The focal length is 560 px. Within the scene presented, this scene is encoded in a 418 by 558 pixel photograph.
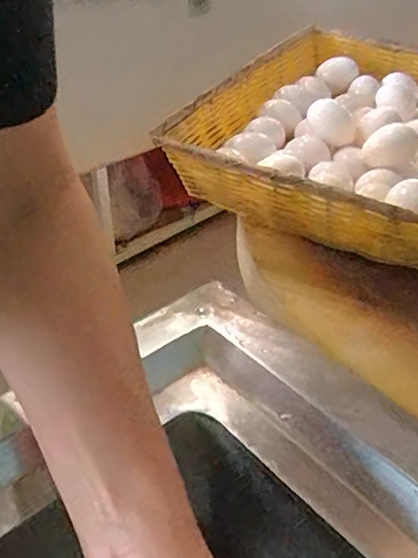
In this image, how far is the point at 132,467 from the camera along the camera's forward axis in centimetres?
26.3

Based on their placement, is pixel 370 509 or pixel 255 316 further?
pixel 255 316

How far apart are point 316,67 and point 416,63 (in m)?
0.130

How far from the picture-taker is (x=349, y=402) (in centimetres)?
34.9

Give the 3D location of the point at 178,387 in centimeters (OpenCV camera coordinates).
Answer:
(-2.0, 7.3, 38.1)

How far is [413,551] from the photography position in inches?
11.38

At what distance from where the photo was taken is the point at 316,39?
74.9 cm

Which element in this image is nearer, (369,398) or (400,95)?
(369,398)

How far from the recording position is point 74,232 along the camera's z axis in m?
0.312

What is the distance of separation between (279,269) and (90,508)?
0.255 metres

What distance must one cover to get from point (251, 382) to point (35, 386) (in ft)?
0.459

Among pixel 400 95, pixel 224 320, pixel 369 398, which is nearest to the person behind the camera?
pixel 369 398

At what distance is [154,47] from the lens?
145.5cm

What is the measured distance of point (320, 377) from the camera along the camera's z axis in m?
0.368

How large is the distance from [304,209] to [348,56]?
0.387 metres

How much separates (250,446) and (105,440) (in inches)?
4.09

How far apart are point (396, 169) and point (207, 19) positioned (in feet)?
3.437

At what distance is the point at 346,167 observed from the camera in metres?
0.536

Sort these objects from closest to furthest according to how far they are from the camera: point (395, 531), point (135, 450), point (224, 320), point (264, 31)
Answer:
point (135, 450) → point (395, 531) → point (224, 320) → point (264, 31)

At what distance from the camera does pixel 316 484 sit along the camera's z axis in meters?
0.321

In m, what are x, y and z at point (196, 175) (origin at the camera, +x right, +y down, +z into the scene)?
(-0.011, -0.091, 0.491)

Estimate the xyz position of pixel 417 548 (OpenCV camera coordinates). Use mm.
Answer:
(108, 139, 289)

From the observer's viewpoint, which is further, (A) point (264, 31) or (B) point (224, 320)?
(A) point (264, 31)
